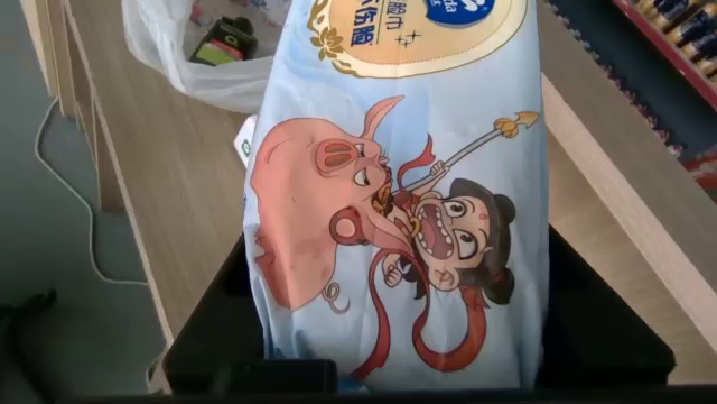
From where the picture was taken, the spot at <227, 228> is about 41.3 cm away.
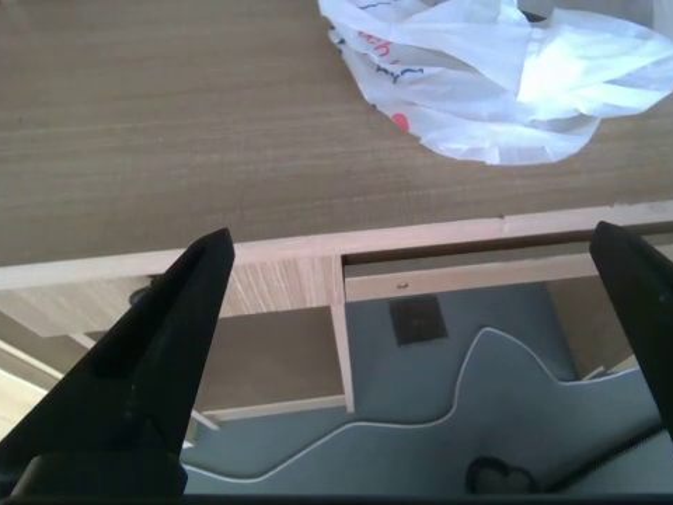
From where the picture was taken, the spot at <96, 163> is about 37.8 cm away.
